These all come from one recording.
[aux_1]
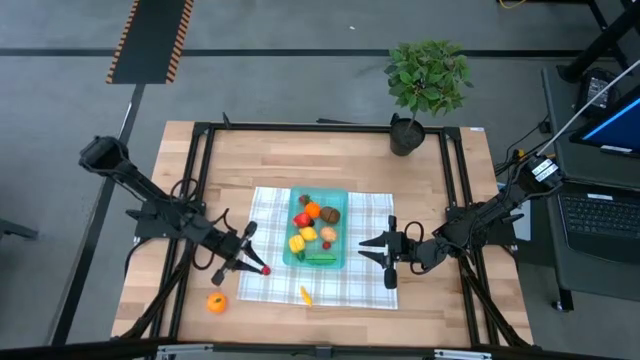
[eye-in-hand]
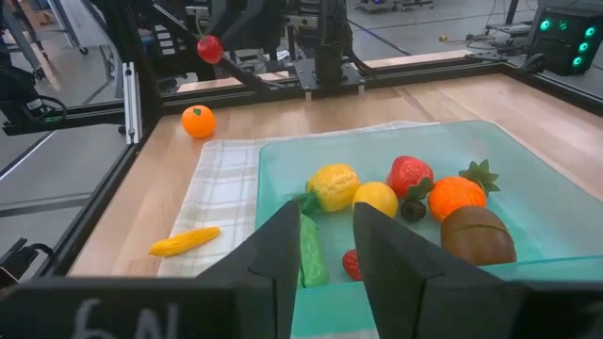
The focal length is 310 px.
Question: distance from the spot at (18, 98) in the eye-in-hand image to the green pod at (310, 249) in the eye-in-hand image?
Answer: 0.639 m

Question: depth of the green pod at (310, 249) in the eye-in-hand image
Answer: 0.256 m

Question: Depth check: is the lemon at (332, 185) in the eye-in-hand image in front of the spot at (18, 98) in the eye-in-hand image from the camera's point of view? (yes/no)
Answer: yes

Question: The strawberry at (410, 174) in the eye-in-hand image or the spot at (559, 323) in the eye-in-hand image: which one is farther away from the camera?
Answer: the strawberry at (410, 174) in the eye-in-hand image

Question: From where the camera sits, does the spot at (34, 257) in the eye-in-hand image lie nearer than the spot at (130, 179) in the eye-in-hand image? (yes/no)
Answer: yes

